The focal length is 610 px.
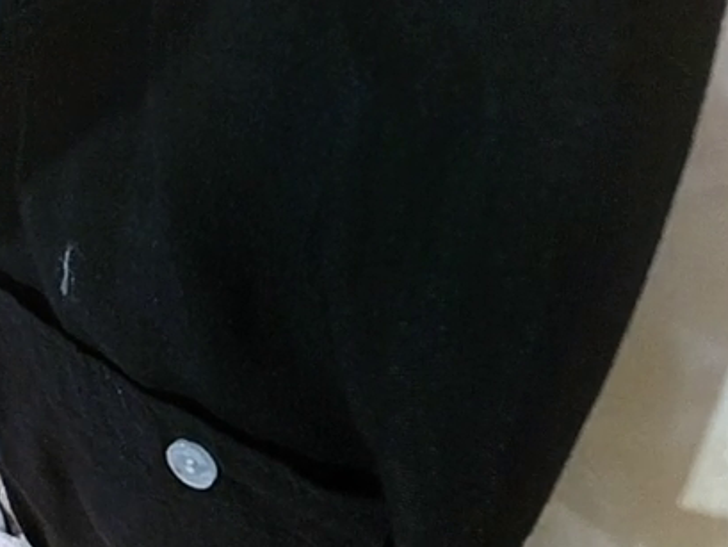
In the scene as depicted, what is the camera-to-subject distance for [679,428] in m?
0.088

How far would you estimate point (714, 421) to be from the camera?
8.4 cm

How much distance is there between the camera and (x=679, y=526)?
8.9 cm

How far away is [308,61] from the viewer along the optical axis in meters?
0.108

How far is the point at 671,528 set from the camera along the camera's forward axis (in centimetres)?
9.0

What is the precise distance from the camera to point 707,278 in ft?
0.272

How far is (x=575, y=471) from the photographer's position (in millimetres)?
102
